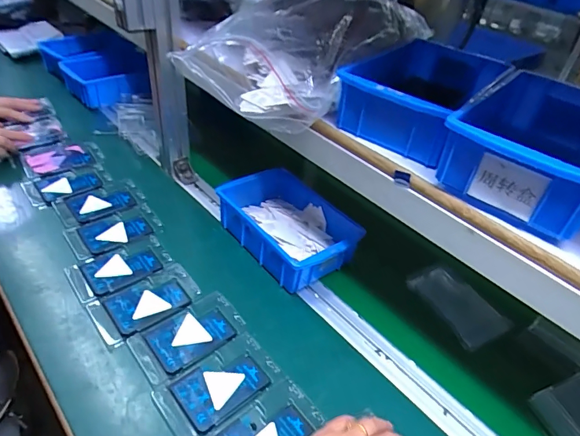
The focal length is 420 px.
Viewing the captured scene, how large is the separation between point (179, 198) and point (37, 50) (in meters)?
0.706

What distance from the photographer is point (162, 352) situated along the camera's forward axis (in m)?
0.492

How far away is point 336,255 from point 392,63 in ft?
0.813

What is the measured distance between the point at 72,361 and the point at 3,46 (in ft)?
3.485

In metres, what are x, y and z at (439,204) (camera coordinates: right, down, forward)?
(0.141, -0.012, 0.398)

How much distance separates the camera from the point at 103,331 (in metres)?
0.509

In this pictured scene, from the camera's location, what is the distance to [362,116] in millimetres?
432

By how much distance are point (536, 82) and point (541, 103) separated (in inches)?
0.93

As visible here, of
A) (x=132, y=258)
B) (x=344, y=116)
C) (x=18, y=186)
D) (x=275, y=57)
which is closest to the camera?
(x=344, y=116)

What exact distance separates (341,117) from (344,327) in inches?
10.55

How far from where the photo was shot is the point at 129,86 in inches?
35.00

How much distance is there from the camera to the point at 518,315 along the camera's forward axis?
0.606 m

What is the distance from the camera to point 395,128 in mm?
417

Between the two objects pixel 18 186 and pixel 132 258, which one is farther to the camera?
pixel 18 186

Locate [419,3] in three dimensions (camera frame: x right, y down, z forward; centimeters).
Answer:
(31.6, -52.1, 102.5)

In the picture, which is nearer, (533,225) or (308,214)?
(533,225)

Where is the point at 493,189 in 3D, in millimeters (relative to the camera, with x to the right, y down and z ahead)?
(171, -24, 354)

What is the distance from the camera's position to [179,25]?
74.4cm

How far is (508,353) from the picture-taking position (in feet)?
1.757

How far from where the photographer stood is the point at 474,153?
1.134 feet

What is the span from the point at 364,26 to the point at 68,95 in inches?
34.45

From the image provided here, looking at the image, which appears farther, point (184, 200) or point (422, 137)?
point (184, 200)

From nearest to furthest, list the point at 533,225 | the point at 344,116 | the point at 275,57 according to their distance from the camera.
the point at 533,225 < the point at 344,116 < the point at 275,57
